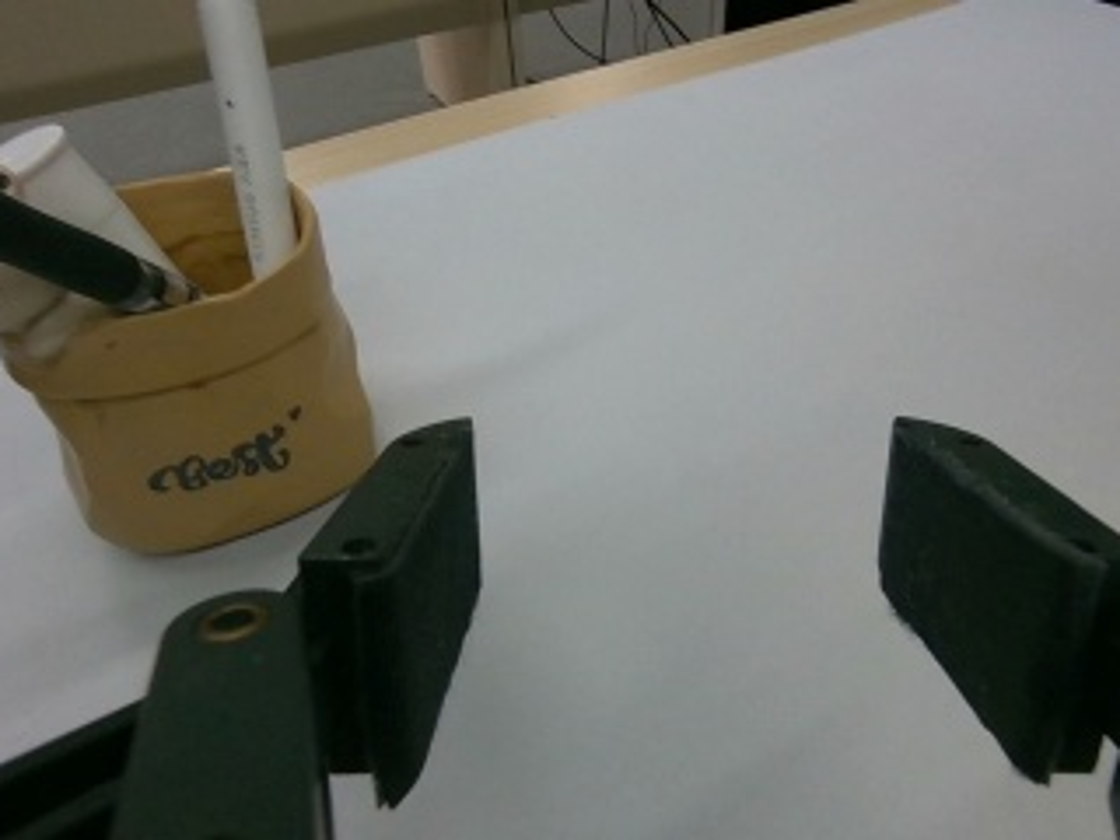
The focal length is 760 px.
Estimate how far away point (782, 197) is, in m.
0.348
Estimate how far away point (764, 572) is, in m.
0.207
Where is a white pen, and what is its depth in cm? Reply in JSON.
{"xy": [243, 120], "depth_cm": 18.2}
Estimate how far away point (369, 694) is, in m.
0.071
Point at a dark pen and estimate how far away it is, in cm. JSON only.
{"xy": [29, 232], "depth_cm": 13.2}
